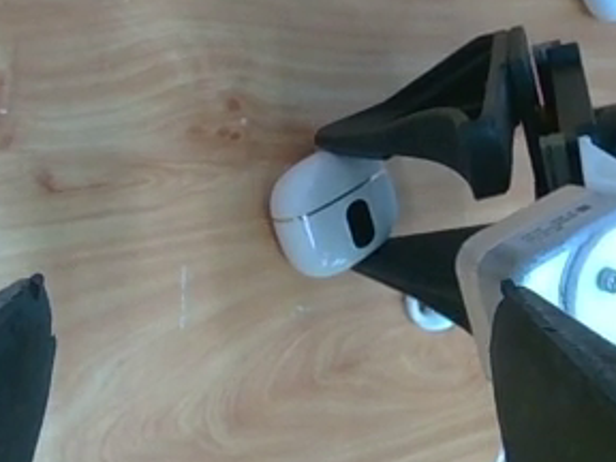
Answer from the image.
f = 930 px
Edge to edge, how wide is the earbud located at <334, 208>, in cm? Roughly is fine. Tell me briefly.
The estimated width of the earbud located at <334, 208> is 5 cm.
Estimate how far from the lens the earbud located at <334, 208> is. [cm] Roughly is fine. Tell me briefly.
In camera coordinates, the earbud located at <334, 208> has a depth of 35 cm.
